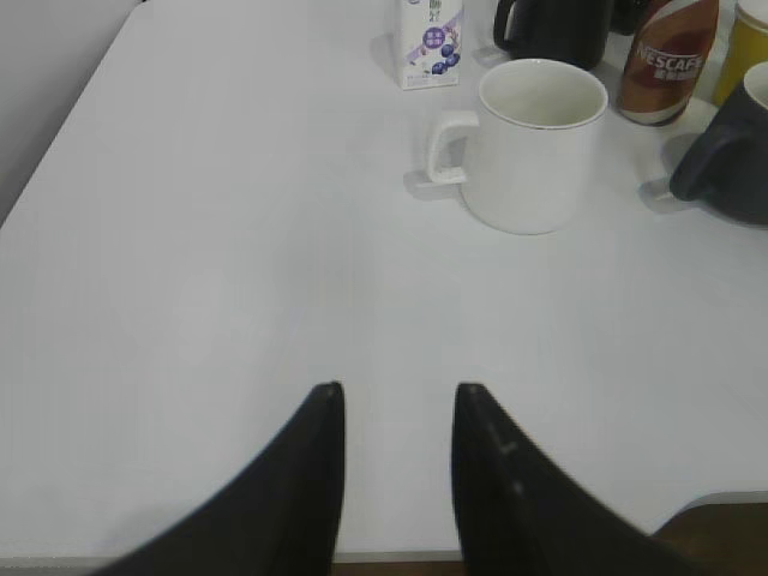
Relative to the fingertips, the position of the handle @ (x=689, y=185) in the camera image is higher.
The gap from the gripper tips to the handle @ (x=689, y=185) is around 35.0 cm.
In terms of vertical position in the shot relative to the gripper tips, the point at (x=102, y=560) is further down.
